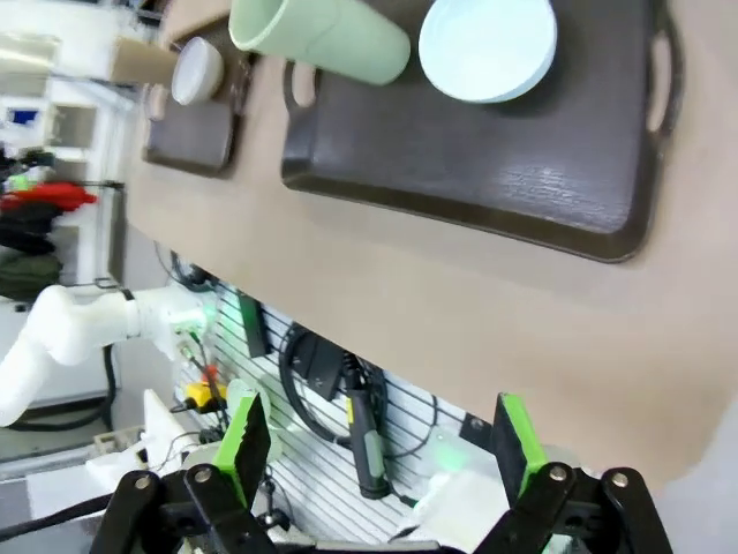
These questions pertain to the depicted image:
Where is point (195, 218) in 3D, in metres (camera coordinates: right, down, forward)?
(-0.304, -0.117, 0.683)

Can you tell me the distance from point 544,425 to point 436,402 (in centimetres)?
25.2

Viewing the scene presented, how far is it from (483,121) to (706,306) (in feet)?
0.771

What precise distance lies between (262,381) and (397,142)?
0.594 m

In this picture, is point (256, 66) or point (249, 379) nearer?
point (256, 66)

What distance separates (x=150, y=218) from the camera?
2.729 feet

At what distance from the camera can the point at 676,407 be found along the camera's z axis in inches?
9.88

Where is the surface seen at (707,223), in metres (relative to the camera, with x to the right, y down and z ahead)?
(0.242, -0.045, 0.229)

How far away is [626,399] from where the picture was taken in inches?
10.93

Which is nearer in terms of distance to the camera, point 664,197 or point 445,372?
point 664,197

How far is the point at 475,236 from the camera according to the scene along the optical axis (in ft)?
1.164

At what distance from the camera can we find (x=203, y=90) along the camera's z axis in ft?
1.901

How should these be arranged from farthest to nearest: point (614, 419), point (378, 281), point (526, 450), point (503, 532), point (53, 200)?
1. point (53, 200)
2. point (378, 281)
3. point (614, 419)
4. point (526, 450)
5. point (503, 532)

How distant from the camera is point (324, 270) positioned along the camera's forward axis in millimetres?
478

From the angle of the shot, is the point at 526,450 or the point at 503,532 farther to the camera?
the point at 526,450

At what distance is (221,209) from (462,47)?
45.3cm

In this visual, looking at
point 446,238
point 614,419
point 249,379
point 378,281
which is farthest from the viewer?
point 249,379

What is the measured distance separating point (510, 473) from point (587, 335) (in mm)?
228

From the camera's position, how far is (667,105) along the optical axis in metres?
0.229

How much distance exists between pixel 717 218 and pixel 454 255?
0.227 meters

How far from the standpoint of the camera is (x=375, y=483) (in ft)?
1.919

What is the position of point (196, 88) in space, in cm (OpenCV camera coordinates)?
(-27.0, -30.8, 56.7)

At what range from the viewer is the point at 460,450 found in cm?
53.5
